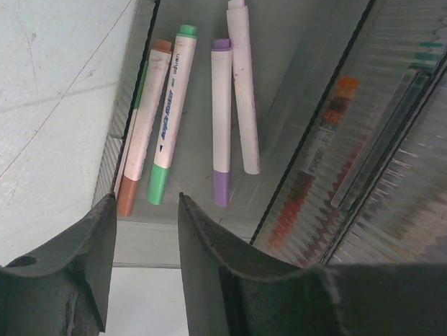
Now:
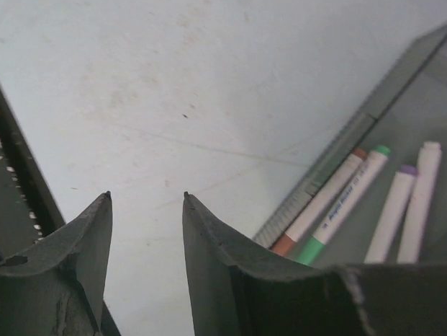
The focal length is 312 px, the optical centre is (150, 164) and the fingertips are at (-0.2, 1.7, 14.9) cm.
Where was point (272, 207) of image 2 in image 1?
[98, 149]
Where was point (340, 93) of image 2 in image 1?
out of view
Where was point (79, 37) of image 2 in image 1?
out of view
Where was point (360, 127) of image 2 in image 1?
[141, 17]
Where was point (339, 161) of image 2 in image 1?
[138, 68]
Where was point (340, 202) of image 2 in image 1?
[165, 114]
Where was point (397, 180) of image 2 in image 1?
[215, 62]
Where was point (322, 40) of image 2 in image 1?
out of view
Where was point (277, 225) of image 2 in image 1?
[110, 171]
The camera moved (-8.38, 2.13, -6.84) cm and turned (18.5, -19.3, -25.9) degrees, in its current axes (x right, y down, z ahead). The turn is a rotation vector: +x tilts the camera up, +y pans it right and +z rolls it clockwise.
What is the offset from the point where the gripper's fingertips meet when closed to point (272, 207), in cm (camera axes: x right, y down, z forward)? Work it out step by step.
Same point in image 1: (98, 149)
Lens distortion: small
Without the rotation = (98, 149) rotated by (-18.5, 19.3, 25.9) degrees = (190, 251)
Parallax in x = 190 − 272 = -82 px
Pixels from centre = 190 − 150 = 40 px
Depth = (focal length × move right − pixels from centre × move ahead) ÷ parallax = (312 × (-8.38) − 40 × (-6.84)) ÷ (-82) = (-2614.56 − (-273.6)) ÷ (-82) = -2340.96 ÷ (-82) = 28.5 cm
Right of the camera = (x − centre x) × depth ÷ focal length = (272 − 150) × 28.5 ÷ 312 = 11.1 cm
Down from the camera = (y − centre y) × depth ÷ focal length = (207 − 164) × 28.5 ÷ 312 = 3.9 cm
Offset = (right, down, depth) − fingertips = (11.1, 3.9, 28.5) − (-0.2, 1.7, 14.9) = (11.3, 2.2, 13.6) cm
Between the fingers? no
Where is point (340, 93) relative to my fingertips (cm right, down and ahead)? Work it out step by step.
Same point in image 1: out of view, so can't triangulate
Depth ≈ 26.3 cm
Right of the camera ≈ 16.3 cm
Down from the camera ≈ -6.1 cm
Offset = (right, down, depth) − fingertips = (16.3, -6.1, 26.3) − (-0.2, 1.7, 14.9) = (16.5, -7.8, 11.4) cm
Between the fingers? no
